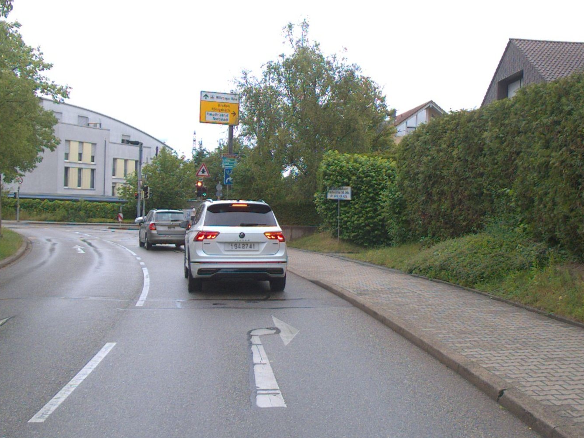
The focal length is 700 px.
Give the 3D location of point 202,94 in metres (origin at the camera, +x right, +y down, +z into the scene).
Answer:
(-4.40, -5.88, 34.73)

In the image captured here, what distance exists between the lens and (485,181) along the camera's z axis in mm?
15045

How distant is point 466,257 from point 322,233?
14.2 meters

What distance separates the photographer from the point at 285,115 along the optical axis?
3428 cm

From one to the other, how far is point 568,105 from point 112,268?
11693mm

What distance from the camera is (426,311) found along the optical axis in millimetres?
10042

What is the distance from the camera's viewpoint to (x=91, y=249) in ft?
85.2

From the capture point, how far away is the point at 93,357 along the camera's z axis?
736 centimetres

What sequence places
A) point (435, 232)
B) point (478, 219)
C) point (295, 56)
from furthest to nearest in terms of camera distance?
point (295, 56) > point (435, 232) > point (478, 219)

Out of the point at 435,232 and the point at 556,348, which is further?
the point at 435,232

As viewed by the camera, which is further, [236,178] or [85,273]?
[236,178]

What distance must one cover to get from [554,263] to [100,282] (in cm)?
884

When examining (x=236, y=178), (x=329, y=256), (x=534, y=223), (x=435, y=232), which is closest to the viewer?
(x=534, y=223)

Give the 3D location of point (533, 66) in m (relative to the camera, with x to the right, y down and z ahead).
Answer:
(11.98, -7.19, 34.54)

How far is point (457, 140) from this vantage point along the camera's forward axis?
1637cm

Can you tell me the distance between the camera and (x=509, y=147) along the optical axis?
13.7m

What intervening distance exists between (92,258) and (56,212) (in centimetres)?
5103

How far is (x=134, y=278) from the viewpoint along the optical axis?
1586cm

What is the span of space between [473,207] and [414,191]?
130 inches

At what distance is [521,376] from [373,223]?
17.7m

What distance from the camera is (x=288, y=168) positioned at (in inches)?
1347

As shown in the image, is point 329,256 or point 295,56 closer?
point 329,256

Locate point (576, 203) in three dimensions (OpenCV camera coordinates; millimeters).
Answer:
(4199, -219, 10283)
